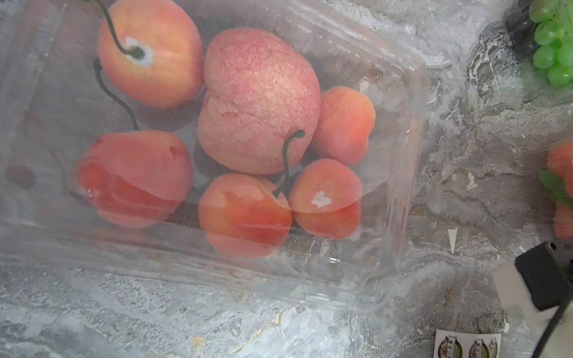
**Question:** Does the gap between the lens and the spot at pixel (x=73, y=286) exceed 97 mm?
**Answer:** Yep.

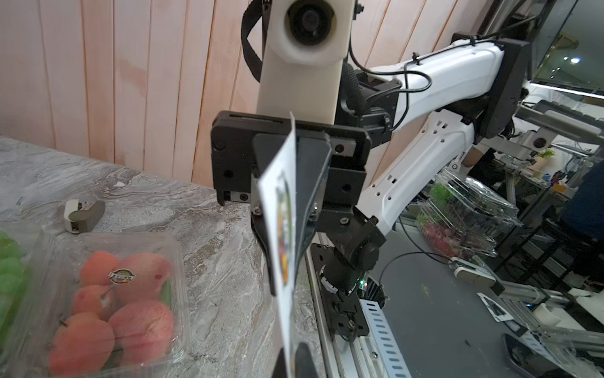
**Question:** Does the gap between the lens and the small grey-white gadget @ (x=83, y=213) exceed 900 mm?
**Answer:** Nope.

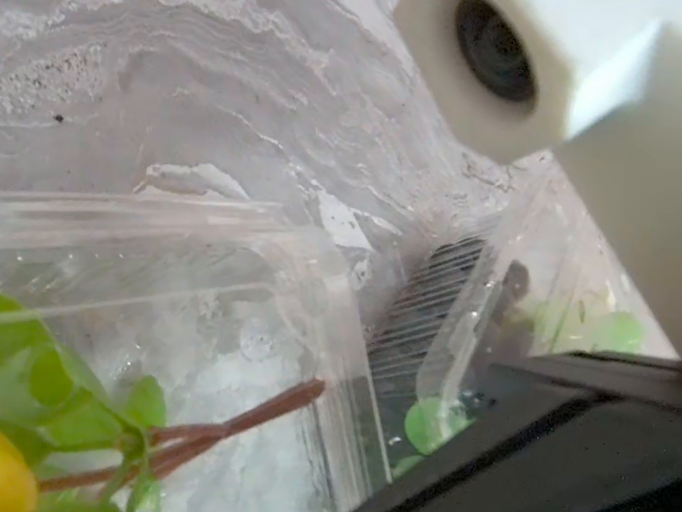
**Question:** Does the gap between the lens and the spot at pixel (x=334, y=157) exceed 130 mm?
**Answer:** Yep.

